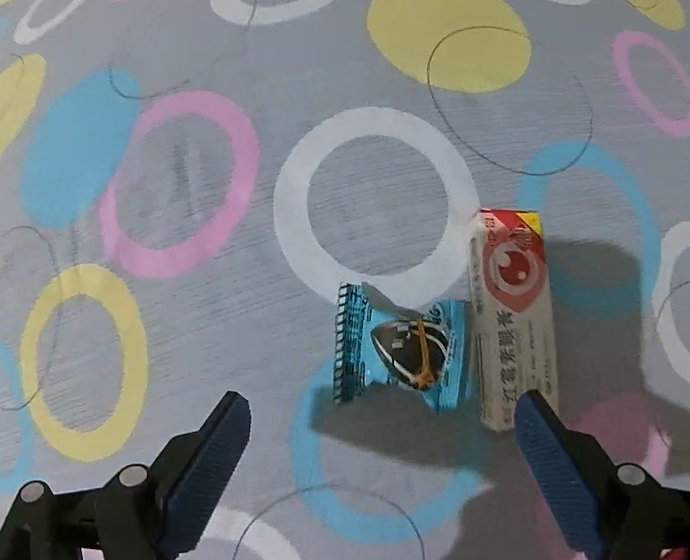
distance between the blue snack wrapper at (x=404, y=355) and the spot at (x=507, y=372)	2 inches
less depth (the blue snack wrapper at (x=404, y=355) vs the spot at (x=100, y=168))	the blue snack wrapper at (x=404, y=355)
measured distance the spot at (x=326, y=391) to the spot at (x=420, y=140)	5 inches
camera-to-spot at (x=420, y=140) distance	8 inches
